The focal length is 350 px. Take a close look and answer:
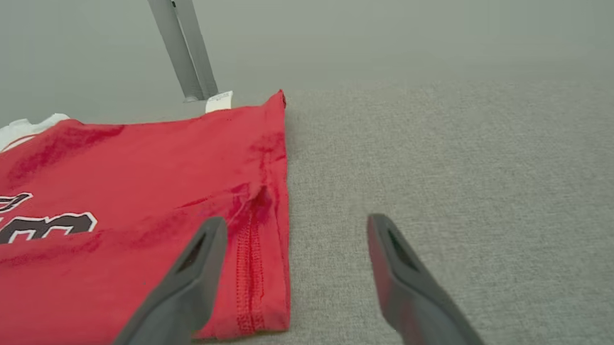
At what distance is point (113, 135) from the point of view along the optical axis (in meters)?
0.345

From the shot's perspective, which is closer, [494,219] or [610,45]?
[494,219]

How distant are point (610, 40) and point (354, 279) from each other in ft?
2.677

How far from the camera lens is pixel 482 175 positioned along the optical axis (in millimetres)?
250

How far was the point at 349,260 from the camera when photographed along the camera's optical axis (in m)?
0.202

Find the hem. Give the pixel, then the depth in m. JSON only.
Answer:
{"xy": [254, 263], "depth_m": 0.198}

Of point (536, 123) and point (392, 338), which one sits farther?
point (536, 123)

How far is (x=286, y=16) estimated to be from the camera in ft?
2.147

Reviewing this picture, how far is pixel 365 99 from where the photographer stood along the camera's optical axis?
36.3 centimetres

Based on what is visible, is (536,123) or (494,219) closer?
(494,219)

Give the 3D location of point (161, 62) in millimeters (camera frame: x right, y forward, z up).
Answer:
(-291, 701, 222)

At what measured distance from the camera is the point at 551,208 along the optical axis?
8.73 inches

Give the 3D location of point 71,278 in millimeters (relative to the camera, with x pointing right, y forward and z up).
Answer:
(-146, 202, -66)

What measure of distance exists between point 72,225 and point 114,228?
4.4 centimetres

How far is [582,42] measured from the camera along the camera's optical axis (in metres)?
0.706

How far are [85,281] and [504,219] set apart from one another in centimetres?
25.7

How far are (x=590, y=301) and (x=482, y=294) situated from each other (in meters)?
0.050

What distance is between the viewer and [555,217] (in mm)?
216
